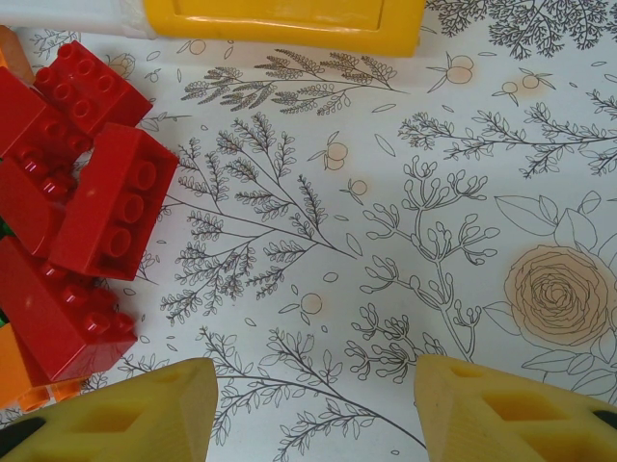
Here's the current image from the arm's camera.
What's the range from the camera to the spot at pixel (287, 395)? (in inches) 6.1
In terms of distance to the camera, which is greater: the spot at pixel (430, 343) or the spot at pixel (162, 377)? spot at pixel (430, 343)
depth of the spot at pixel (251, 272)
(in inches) 6.6
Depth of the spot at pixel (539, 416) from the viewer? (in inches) 2.7
